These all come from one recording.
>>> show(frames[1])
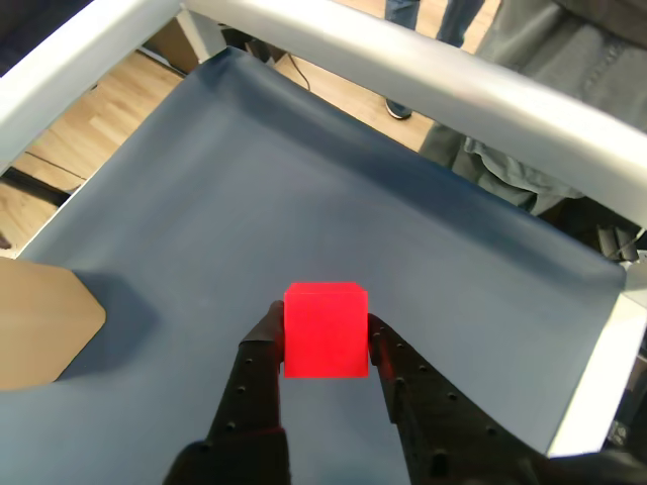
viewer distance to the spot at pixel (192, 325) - 20.2 cm
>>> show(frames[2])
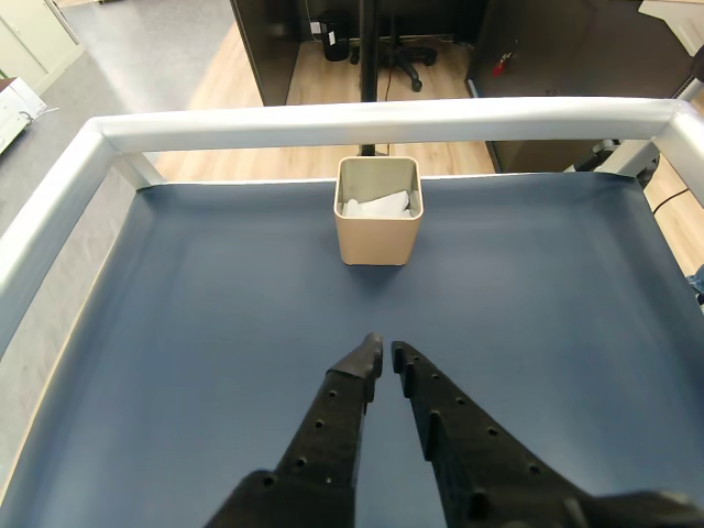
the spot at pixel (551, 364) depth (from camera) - 23.8 cm
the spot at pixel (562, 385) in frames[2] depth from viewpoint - 23.1 cm
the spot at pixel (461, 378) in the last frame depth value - 23.6 cm
